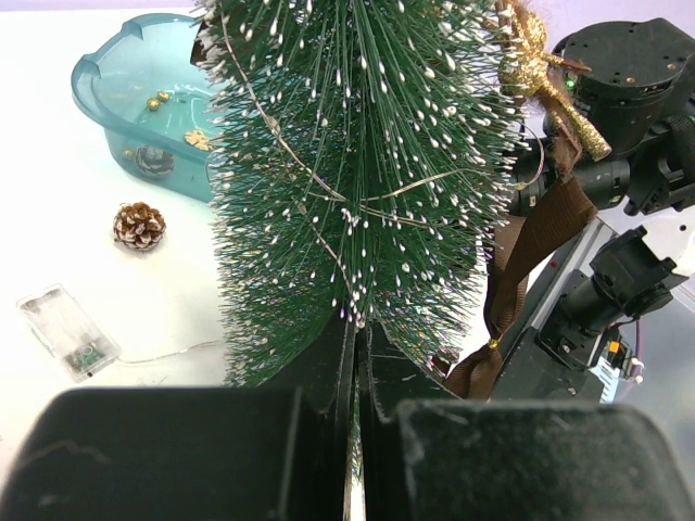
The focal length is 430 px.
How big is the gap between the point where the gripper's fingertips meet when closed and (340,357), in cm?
5.5

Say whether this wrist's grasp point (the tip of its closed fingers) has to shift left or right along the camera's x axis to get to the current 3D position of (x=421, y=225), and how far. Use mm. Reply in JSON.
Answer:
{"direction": "right", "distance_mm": 20}

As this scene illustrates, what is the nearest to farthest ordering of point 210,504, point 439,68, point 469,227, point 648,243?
point 210,504 < point 439,68 < point 469,227 < point 648,243

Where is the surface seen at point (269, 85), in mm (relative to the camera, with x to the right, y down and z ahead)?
(-22, -47, 114)

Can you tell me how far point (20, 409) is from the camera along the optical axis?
11.36 inches

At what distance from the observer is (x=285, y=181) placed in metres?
0.127

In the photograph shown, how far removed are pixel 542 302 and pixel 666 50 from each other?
1.382 ft

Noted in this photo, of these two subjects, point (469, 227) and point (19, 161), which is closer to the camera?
point (469, 227)

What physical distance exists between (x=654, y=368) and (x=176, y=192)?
26.24 inches

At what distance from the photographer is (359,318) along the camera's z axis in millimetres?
125

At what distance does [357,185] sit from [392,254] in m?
0.025

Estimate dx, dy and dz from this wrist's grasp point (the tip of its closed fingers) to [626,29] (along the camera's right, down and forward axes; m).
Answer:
(0.144, -0.142, 0.073)

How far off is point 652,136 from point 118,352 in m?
0.404

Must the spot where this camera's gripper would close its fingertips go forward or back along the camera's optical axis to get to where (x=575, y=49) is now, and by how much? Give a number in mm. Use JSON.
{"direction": "forward", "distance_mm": 69}

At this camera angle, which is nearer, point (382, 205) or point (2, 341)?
point (382, 205)

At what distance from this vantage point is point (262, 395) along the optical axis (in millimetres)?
34

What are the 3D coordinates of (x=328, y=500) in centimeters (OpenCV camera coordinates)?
(-0.4, 3.6, 6.3)

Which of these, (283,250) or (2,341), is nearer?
(283,250)

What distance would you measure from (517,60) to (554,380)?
46.4 cm

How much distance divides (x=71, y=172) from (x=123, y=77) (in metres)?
0.124

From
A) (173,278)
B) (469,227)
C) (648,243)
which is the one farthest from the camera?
(648,243)

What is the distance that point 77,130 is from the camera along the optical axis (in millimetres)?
454

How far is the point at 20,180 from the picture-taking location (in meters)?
0.392

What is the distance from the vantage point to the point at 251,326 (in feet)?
0.500

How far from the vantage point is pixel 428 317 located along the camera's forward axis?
0.151 m

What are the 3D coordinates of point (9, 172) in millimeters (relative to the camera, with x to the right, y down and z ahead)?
(-322, -84, 393)

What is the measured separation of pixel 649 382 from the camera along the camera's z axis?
56.6cm
